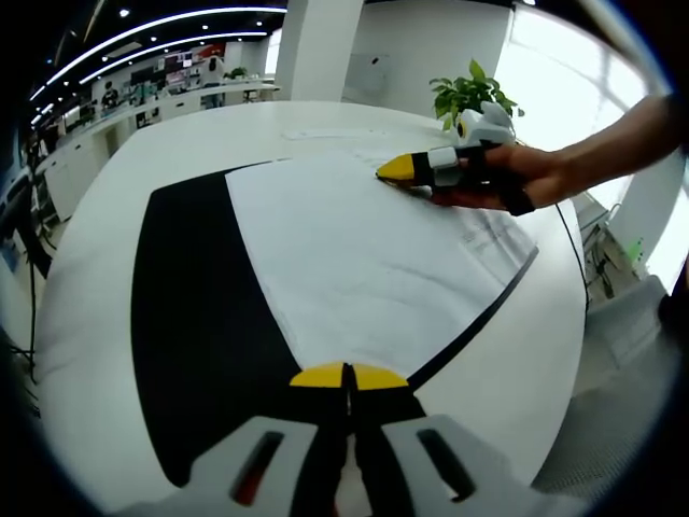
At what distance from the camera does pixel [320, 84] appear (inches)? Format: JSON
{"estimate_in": 85.8}

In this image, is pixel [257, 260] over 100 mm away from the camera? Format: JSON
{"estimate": true}

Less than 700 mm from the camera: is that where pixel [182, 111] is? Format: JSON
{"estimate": false}

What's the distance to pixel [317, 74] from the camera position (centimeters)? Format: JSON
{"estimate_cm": 205.1}

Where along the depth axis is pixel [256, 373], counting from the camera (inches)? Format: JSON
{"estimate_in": 4.4}

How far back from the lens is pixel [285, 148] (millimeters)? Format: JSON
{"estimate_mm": 347}

